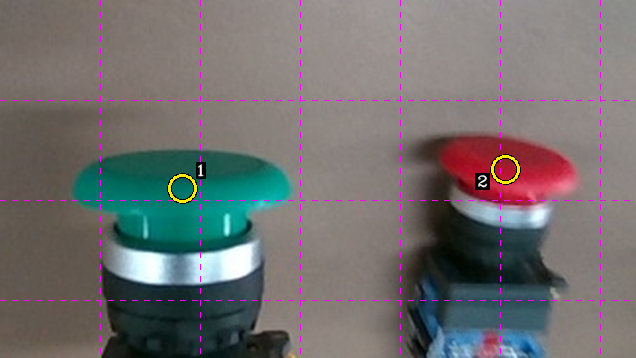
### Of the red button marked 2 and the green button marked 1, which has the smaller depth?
The green button.

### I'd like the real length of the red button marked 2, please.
3.7 centimetres.

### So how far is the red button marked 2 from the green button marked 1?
12.1 centimetres.

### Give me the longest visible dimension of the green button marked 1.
3.8 centimetres.

